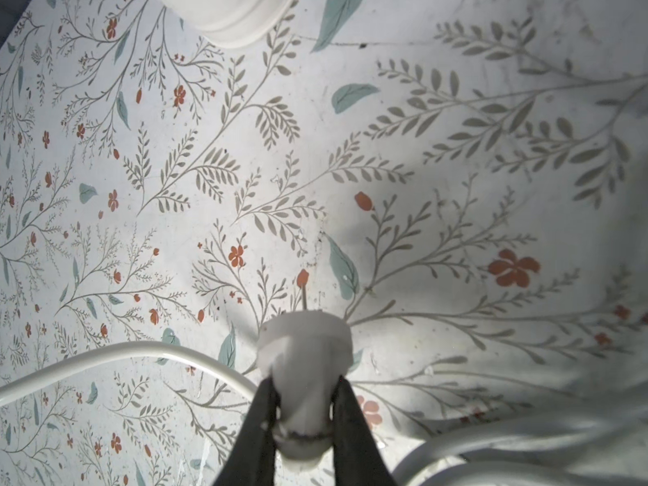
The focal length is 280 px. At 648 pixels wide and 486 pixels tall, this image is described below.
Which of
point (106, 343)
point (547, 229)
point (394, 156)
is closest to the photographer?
point (547, 229)

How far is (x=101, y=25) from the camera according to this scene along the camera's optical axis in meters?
0.218

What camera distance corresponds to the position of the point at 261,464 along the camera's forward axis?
6.2 centimetres

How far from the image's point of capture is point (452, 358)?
4.72 inches

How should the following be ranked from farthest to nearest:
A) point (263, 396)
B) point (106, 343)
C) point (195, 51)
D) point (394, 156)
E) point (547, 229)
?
point (106, 343)
point (195, 51)
point (394, 156)
point (547, 229)
point (263, 396)

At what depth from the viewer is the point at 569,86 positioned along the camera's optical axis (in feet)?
0.328

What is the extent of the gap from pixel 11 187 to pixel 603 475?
54.7 cm

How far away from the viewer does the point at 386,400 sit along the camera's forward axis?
0.132 meters

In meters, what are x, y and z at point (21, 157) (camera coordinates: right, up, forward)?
(-0.354, 0.093, 0.301)

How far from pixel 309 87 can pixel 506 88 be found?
86 mm

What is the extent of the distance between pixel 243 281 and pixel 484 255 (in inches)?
4.96

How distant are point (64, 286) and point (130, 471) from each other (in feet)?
0.579

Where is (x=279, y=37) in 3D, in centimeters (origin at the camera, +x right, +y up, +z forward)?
(-2.5, 10.4, 14.7)

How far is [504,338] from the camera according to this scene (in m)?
0.112

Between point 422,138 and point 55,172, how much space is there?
0.352m

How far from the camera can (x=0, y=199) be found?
1.098 feet

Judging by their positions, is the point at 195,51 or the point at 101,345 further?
the point at 101,345

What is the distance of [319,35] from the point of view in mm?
138

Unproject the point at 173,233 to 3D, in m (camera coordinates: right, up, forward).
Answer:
(-0.108, 0.007, 0.192)

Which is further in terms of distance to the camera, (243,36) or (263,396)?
(243,36)

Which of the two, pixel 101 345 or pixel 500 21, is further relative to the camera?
pixel 101 345

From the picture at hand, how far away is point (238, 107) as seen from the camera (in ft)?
0.530

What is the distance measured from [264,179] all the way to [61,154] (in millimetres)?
254
